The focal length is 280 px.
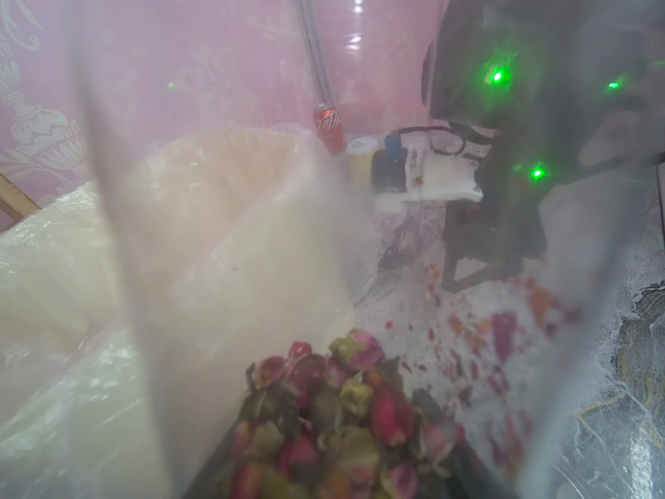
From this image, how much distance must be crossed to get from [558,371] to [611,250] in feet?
0.655

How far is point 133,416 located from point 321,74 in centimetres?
87.7

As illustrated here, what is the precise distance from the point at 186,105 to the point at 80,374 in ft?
1.932

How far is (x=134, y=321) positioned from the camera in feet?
0.336

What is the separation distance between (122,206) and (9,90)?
314 mm

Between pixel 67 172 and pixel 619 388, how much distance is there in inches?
29.35

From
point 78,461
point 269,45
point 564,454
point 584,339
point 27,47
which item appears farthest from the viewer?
point 269,45

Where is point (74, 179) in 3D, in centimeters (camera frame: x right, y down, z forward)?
(-40.5, -10.4, 45.1)

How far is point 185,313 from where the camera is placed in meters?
0.109

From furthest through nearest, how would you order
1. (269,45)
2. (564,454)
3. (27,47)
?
(269,45)
(27,47)
(564,454)

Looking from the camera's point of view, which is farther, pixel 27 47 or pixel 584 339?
pixel 27 47

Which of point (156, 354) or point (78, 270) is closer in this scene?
point (156, 354)

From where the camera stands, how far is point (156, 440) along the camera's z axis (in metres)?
0.106

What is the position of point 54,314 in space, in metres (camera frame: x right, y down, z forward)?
(-0.216, 0.048, 0.226)

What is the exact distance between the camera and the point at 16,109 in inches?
15.41

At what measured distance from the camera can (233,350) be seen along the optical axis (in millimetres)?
122

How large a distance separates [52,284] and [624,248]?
611mm

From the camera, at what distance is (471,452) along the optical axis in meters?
0.067

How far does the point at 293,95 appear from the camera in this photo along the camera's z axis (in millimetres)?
763

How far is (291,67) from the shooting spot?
736mm

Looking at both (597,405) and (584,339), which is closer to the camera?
(597,405)

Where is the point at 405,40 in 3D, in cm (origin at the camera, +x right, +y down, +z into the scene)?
(17.2, -45.5, 63.9)

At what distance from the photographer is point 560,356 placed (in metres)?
0.273
